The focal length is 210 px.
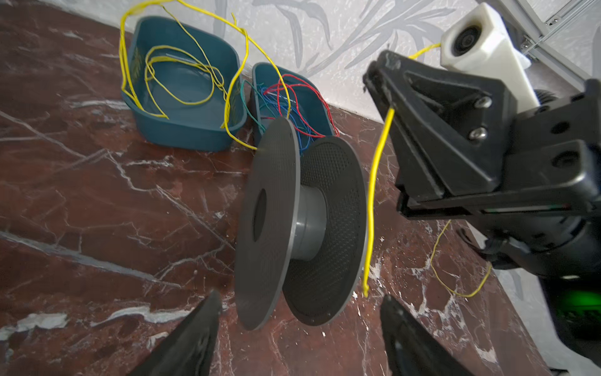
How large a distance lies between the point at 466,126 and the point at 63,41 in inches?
21.98

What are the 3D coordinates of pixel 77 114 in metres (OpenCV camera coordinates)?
(-0.310, -0.095, 0.295)

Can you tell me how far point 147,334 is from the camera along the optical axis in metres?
0.219

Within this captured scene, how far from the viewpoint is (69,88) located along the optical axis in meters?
0.308

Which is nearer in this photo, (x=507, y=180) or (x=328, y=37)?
(x=507, y=180)

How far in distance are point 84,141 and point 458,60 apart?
0.428 meters

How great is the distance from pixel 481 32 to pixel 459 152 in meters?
0.111

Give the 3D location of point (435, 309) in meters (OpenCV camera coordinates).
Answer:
(0.272, 0.227, 0.420)

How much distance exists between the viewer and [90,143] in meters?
0.284

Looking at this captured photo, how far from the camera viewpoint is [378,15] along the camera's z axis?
1.666ft

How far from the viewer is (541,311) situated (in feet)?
1.828

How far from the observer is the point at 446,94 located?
0.121 metres

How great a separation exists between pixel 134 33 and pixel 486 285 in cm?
89.4

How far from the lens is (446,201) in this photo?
124 millimetres

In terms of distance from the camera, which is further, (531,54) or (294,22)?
(531,54)

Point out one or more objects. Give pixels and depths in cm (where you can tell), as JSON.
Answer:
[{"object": "yellow cable", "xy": [371, 195]}, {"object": "blue bin", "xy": [192, 136], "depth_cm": 31.1}, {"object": "spool", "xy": [302, 224]}]

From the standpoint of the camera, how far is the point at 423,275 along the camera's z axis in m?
0.453
